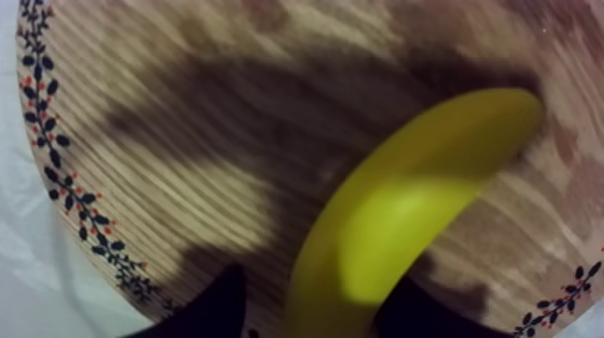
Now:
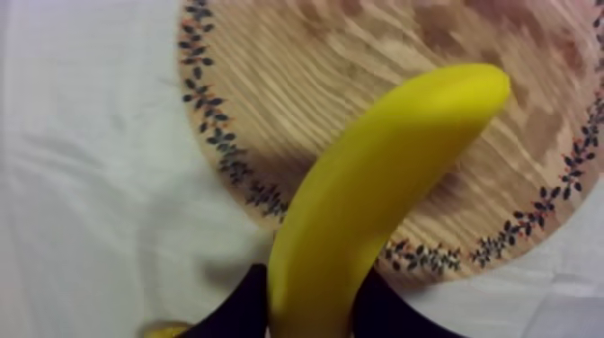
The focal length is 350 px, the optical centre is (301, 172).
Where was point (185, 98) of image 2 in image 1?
[52, 195]
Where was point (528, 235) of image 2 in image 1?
[552, 322]
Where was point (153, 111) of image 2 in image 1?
[27, 204]
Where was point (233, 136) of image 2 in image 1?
[121, 244]
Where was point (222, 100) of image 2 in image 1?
[94, 196]
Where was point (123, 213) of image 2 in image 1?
[41, 312]
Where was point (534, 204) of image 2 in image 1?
[565, 289]
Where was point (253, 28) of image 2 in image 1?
[109, 78]
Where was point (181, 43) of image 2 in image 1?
[27, 115]
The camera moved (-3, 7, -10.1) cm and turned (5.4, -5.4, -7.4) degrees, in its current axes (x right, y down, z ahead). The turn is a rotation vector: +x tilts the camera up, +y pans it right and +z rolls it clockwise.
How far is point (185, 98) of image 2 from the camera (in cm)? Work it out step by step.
In image 1: (52, 195)
Lens distortion: too large to triangulate
Depth by eye ≈ 26.9 cm
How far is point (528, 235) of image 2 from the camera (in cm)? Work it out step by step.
In image 1: (552, 322)
Lens distortion: too large to triangulate
Depth by eye ≈ 22.7 cm
